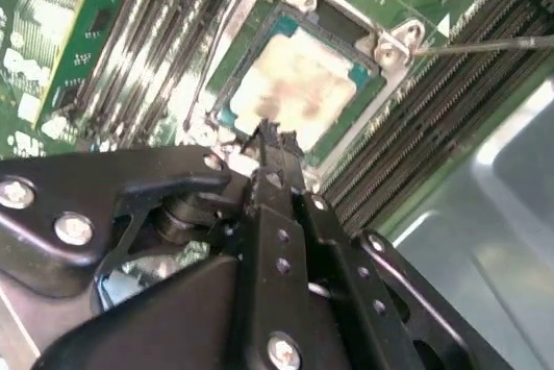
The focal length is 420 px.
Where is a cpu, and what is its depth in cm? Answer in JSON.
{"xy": [298, 85], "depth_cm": 17.1}
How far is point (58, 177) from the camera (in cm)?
7.8
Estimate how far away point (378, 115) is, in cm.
18.6
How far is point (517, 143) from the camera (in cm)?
18.1
